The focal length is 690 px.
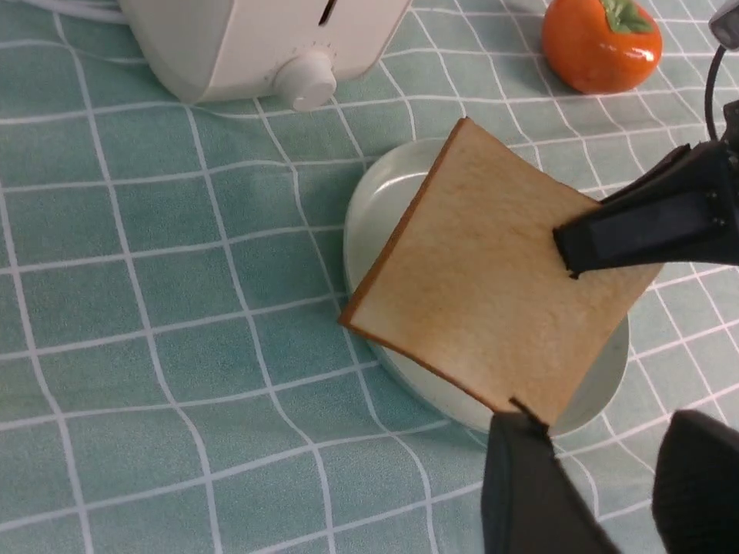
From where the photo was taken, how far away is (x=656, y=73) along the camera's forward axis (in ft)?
1.973

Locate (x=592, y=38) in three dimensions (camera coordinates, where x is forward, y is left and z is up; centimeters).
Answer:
(50.2, -15.6, 16.8)

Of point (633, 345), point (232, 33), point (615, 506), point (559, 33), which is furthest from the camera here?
point (559, 33)

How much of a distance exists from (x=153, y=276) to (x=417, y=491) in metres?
0.158

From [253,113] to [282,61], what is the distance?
4.5cm

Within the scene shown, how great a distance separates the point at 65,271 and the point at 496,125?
0.301 meters

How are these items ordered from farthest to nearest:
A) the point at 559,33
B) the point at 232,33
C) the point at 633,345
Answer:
the point at 559,33, the point at 633,345, the point at 232,33

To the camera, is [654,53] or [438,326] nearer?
[438,326]

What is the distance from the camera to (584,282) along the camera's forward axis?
354 mm

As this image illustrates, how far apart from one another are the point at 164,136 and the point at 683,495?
0.995ft

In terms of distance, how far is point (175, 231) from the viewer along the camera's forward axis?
33.2 centimetres

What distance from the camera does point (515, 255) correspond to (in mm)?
348

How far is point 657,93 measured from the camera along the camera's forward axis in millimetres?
589

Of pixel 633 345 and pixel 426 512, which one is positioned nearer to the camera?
pixel 426 512

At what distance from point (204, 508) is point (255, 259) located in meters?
0.123

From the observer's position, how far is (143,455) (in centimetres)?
27.0

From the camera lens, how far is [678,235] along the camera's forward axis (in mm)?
318

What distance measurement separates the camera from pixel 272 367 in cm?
32.5

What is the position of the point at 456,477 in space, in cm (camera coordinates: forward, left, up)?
(33.7, -4.2, -9.7)

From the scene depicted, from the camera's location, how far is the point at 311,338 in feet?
1.119

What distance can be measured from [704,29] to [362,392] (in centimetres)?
54.4

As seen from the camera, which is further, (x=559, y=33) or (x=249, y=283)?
(x=559, y=33)

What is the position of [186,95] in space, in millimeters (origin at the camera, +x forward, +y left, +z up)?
(349, 93, 92)
